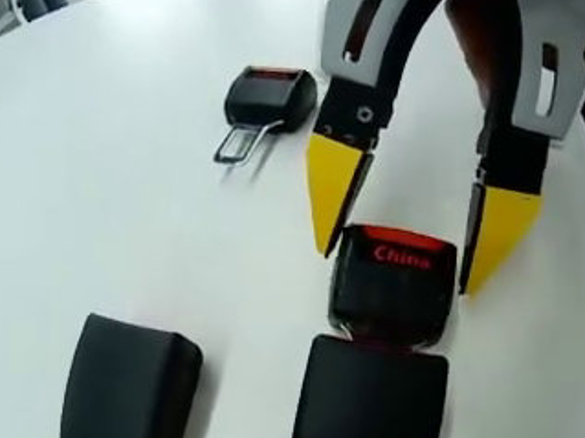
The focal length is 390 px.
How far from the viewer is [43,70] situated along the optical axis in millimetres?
390

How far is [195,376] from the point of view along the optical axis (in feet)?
0.501

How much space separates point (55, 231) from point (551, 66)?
0.901 ft

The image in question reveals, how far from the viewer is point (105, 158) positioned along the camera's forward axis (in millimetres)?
255

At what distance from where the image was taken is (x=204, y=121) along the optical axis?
265mm

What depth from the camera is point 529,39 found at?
10.9cm

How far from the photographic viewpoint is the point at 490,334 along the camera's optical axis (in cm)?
15.7

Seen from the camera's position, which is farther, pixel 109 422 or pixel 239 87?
pixel 239 87

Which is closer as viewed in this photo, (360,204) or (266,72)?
(360,204)

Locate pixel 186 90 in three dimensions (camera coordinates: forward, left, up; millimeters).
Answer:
(294, 86, 105)

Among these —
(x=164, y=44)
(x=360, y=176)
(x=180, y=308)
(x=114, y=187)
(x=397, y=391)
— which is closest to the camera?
(x=397, y=391)

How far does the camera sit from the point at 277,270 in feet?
0.616

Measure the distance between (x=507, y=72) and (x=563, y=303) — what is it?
12.2 cm

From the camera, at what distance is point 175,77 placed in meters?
0.310

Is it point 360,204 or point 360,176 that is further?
point 360,204

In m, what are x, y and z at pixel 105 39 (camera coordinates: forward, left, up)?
(0.404, 0.232, 0.227)

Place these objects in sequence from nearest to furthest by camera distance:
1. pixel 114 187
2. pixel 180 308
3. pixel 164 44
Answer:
pixel 180 308 < pixel 114 187 < pixel 164 44

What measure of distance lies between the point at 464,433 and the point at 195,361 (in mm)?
119

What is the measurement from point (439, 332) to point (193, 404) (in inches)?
4.27

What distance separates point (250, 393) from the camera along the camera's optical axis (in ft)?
0.499

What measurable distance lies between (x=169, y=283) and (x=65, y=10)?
0.692 metres

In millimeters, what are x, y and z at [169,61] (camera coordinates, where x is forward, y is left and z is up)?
(332, 117, 150)

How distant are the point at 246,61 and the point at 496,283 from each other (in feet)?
0.852
